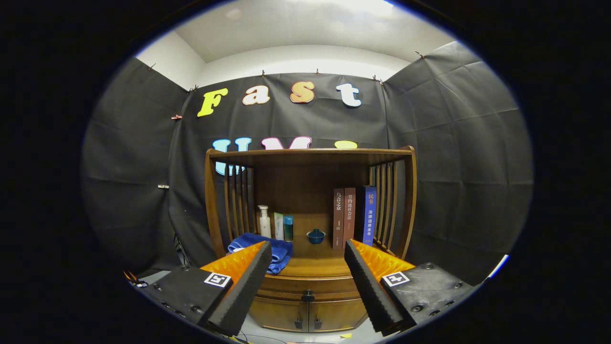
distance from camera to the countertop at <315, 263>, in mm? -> The countertop at <315, 263> appears at a camera distance of 426 mm.
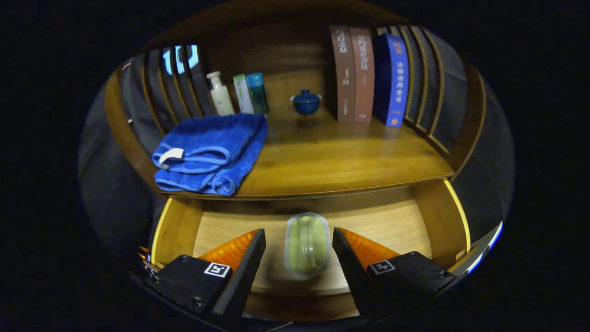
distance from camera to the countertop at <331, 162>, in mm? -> The countertop at <331, 162> appears at a camera distance of 207 mm.
